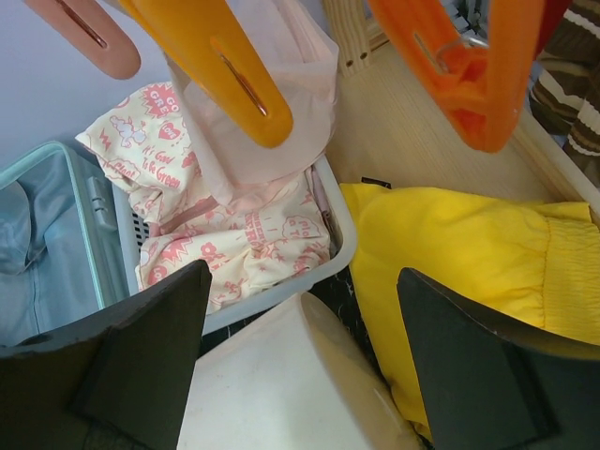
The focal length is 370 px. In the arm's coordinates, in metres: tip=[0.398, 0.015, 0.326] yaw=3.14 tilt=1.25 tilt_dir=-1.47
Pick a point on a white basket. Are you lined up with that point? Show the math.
White basket: at (132, 229)
Where the gripper would land if lowered vertically: (375, 329)
Error right in the picture ≈ -0.285 m
Error up in the picture ≈ 0.130 m
Picture right, in the arm's axes = (cos(yaw), sin(yaw)) = (cos(3.14), sin(3.14)) = (-1.000, 0.002)
Picture up, in the arm's axes = (-sin(yaw), cos(yaw)) = (-0.002, -1.000)
Move = error right × picture right + error up × picture up = -0.285 × (-1.000, 0.002) + 0.130 × (-0.002, -1.000) = (0.285, -0.131) m
Target = tip + move = (0.398, 0.015) + (0.285, -0.131) = (0.683, -0.116) m
Length of the move = √(0.285² + (-0.131)²) = 0.314 m
Lined up (within 0.02 m)? 0.314 ≥ 0.02, so no
